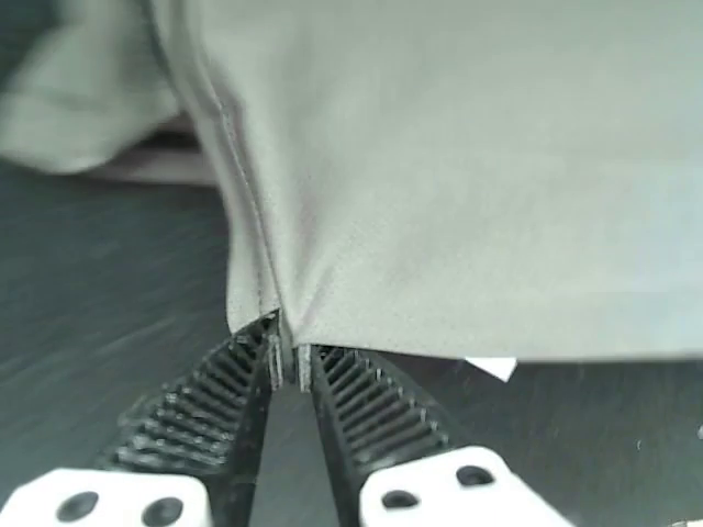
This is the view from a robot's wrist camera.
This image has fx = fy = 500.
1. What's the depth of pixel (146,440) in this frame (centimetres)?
8.5 cm
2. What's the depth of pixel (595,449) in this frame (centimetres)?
20.6 cm
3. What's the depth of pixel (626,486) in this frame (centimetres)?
21.1 cm
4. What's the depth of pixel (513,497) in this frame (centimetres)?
7.3 cm
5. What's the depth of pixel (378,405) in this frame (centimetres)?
9.8 cm
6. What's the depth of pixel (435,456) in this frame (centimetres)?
8.2 cm
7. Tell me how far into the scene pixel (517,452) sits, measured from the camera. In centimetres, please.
20.8 cm
